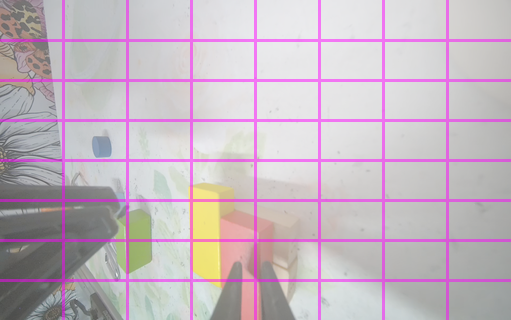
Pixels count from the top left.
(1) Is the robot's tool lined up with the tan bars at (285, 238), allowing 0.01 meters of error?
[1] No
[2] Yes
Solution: 1
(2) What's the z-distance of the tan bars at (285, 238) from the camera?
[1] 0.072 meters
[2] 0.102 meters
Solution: 2
